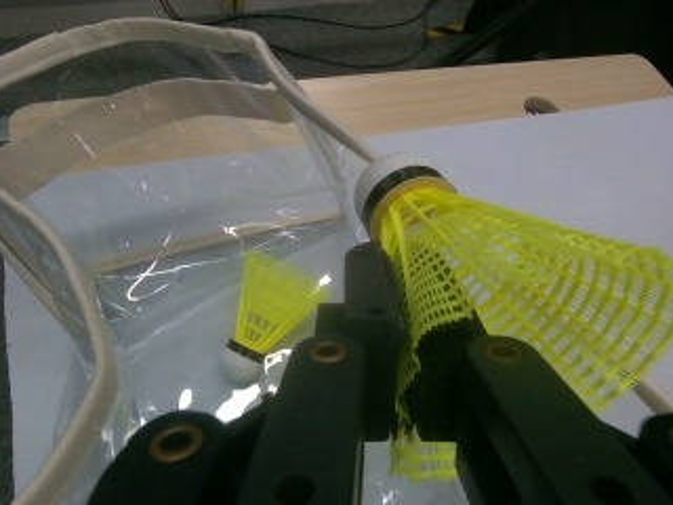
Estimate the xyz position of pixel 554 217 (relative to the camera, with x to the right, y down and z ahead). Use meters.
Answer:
(0.212, -0.034, 0.439)

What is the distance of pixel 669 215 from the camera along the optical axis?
1.560 ft

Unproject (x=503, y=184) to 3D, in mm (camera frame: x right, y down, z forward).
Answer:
(165, -67, 446)

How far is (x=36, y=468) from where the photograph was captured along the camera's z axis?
267 mm

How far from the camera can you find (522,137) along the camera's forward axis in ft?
1.587

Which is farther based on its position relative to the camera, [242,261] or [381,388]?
[242,261]

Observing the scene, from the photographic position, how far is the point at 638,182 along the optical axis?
490 millimetres

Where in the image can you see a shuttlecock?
(518, 274)

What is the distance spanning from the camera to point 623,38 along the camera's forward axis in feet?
4.158

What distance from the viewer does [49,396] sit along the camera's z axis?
0.285 m

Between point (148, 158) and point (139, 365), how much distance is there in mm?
174

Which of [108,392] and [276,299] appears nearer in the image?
[108,392]

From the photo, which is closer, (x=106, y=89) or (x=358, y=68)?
(x=106, y=89)

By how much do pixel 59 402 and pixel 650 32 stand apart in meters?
1.512

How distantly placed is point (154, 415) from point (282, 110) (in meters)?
0.204

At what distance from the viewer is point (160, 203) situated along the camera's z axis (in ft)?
1.186

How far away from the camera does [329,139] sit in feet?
0.922

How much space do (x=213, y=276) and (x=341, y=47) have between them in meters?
1.407
